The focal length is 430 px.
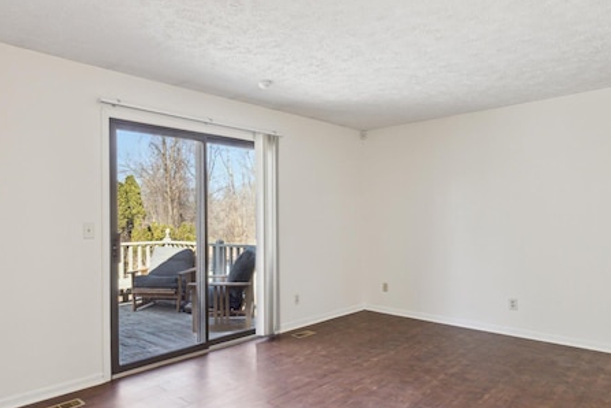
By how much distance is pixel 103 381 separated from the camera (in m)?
3.12

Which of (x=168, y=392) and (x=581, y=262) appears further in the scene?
(x=581, y=262)

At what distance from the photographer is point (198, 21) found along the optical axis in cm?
256

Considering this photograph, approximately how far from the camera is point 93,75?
127 inches

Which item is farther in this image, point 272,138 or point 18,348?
point 272,138

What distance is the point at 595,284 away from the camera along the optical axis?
4216 millimetres

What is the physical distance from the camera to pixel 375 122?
5.48 m

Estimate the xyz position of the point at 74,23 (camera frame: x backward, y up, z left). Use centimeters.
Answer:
(-253, 108, 140)

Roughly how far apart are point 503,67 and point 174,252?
3268 millimetres

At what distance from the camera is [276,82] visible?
3.75 m

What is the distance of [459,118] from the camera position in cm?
515

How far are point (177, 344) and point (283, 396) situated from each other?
1422mm

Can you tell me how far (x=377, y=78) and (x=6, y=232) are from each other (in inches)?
121

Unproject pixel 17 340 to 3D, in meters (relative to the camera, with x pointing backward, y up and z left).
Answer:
(-2.68, -0.93, 1.97)

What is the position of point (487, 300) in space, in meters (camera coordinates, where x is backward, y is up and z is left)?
(-4.85, -1.08, -2.00)

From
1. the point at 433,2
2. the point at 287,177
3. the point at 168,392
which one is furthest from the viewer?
the point at 287,177

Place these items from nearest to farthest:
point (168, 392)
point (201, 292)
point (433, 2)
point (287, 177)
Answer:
point (433, 2) → point (168, 392) → point (201, 292) → point (287, 177)

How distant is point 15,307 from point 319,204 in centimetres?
338

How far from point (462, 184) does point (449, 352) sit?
1996 mm

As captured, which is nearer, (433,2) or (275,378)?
(433,2)

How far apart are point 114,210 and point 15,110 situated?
968mm

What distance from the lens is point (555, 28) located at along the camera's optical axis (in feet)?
9.36

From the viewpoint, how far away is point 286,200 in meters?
4.78
